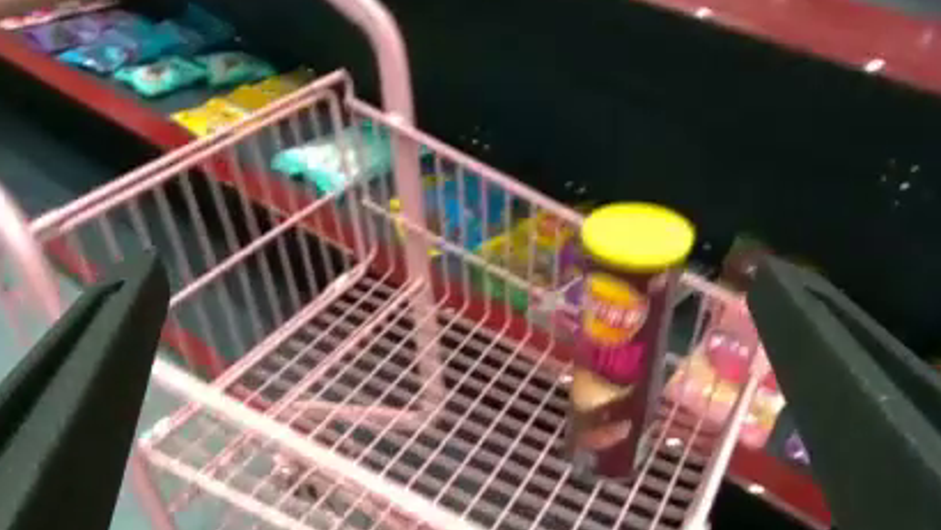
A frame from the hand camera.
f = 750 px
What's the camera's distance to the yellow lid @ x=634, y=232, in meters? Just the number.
0.482

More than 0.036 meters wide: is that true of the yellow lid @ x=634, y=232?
Yes.

